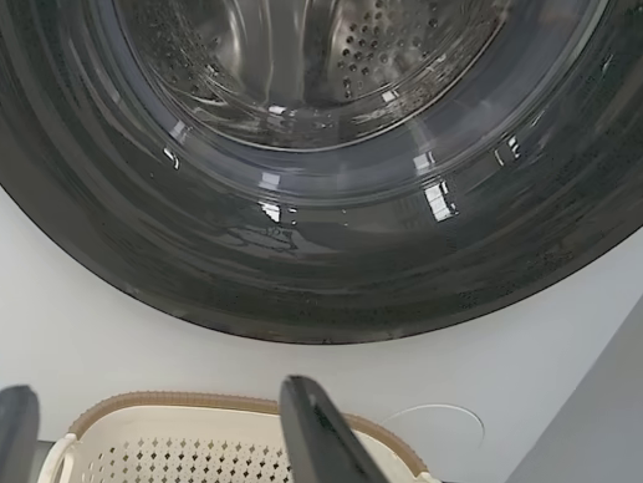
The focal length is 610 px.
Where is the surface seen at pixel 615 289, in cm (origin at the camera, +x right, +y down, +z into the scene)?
(21.0, 3.7, 50.6)

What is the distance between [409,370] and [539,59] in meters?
0.250

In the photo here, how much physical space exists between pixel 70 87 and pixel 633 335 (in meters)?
0.872

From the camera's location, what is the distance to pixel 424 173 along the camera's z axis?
43.3 centimetres

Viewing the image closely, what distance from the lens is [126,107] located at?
37.6cm

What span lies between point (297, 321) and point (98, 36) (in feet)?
0.741

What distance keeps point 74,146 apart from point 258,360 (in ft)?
0.765

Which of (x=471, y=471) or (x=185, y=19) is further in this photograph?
(x=471, y=471)

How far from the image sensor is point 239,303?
421mm

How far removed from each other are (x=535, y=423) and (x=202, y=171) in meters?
0.381

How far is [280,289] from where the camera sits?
0.419 meters

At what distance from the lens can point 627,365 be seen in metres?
0.901

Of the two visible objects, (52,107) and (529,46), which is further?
(529,46)

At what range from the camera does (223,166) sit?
41.6 cm

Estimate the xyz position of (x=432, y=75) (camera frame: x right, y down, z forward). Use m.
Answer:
(0.069, -0.108, 0.437)

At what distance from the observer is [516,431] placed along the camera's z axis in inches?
23.18

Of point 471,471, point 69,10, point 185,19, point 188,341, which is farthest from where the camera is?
point 471,471

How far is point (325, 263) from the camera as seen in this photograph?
416 millimetres

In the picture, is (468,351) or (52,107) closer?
(52,107)

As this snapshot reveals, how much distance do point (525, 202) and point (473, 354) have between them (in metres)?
0.162

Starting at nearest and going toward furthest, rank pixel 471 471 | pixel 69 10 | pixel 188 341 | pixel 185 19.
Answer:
pixel 69 10 < pixel 185 19 < pixel 188 341 < pixel 471 471

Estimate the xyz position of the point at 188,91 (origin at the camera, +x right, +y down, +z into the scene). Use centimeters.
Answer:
(-8.8, -10.0, 40.9)

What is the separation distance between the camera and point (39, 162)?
352mm
